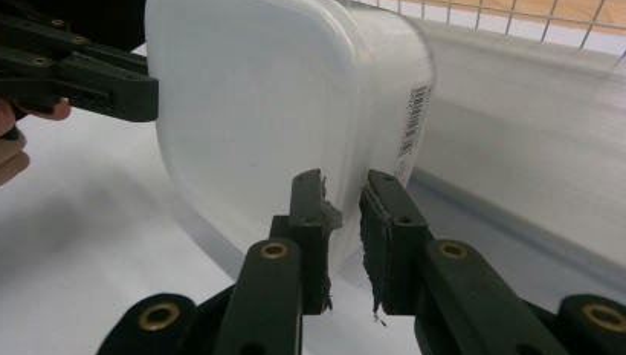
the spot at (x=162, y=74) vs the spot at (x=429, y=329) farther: The spot at (x=162, y=74).
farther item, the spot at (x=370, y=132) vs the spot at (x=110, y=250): The spot at (x=110, y=250).
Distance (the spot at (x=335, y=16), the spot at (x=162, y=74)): 4.6in.
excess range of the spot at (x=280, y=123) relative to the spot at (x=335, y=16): 1.5in.
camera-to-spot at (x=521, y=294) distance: 6.4in.
